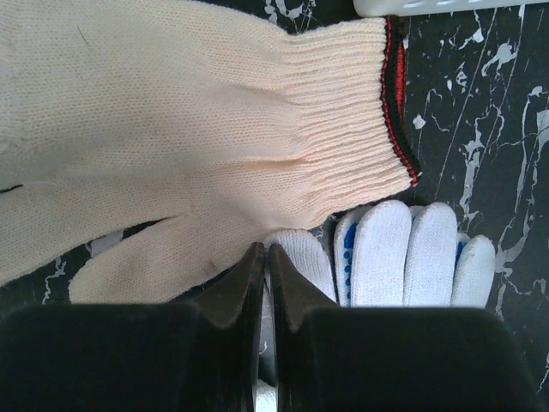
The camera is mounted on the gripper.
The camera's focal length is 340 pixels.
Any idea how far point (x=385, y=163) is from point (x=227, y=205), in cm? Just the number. 7.0
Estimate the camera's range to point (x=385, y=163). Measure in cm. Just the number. 14.5
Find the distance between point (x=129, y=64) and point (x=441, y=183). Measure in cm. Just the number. 15.1
